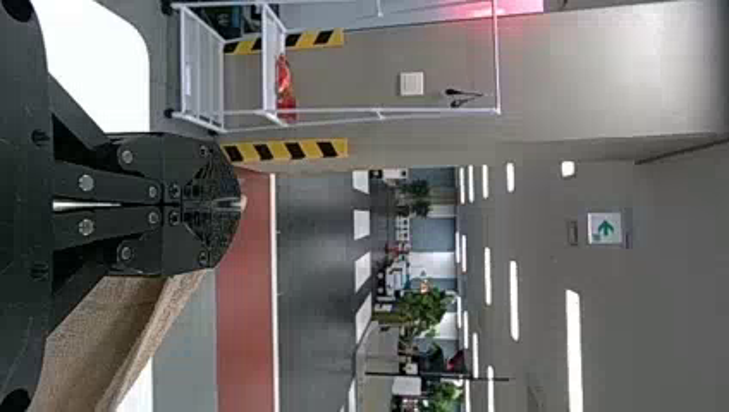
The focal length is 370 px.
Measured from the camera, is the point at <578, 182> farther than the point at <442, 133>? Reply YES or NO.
YES

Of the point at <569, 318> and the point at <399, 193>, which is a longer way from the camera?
the point at <399, 193>

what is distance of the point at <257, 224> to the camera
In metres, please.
2.78 meters

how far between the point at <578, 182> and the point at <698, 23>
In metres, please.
1.90 meters

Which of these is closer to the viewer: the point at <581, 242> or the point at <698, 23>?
the point at <698, 23>

